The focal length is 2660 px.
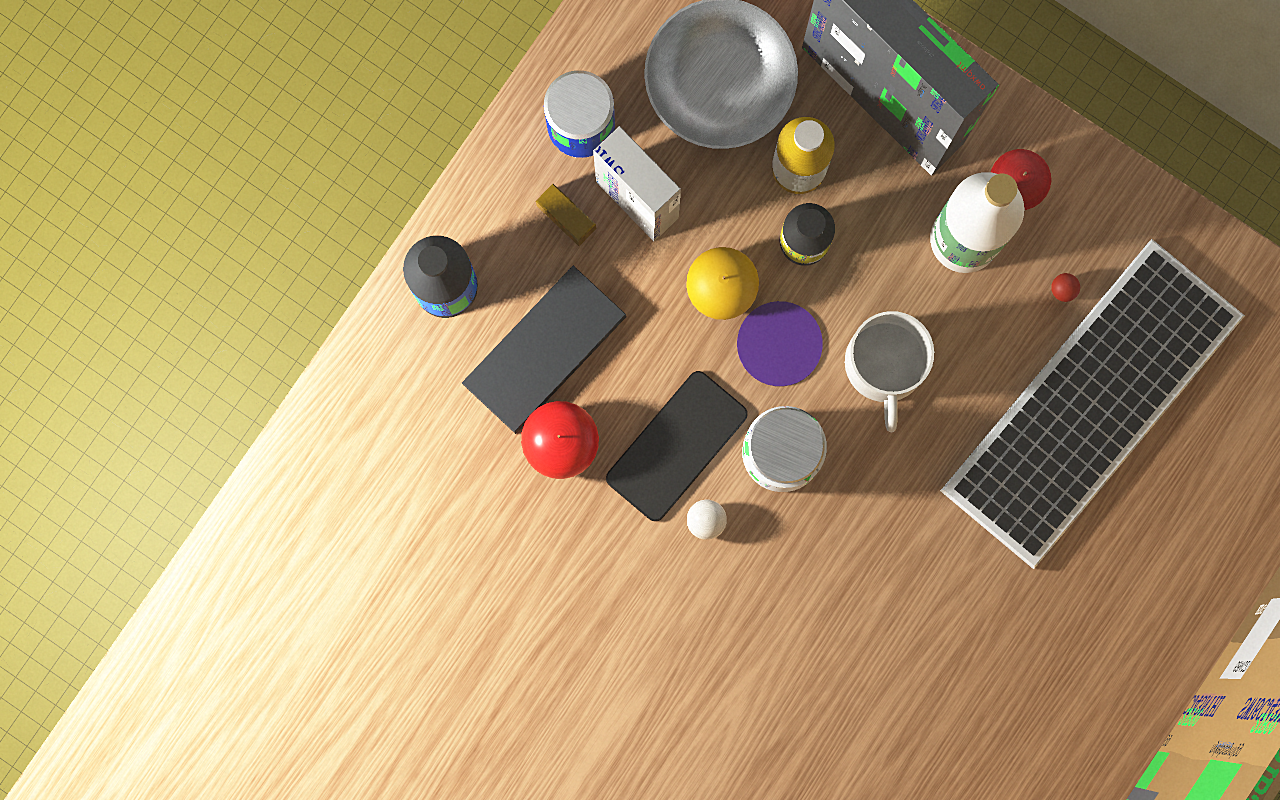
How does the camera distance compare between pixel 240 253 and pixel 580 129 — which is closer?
pixel 580 129

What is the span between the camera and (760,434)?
278.3 centimetres

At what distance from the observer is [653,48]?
288.0 centimetres

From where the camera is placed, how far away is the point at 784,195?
2.904 meters

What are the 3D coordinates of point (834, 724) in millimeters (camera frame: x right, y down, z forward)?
(208, 347, 2846)

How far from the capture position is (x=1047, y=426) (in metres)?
2.861

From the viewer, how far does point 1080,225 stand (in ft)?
9.516

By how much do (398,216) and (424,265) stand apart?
83.1 cm

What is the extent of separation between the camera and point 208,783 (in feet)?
9.320

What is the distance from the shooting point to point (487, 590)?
9.387 feet

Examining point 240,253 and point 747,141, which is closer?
point 747,141

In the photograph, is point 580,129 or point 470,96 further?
point 470,96

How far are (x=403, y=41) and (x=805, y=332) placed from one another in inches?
36.47

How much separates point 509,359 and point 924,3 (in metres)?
0.998

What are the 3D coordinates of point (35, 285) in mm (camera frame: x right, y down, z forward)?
(-800, -152, 3522)

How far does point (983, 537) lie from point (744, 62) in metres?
0.579

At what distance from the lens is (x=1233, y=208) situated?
138.99 inches
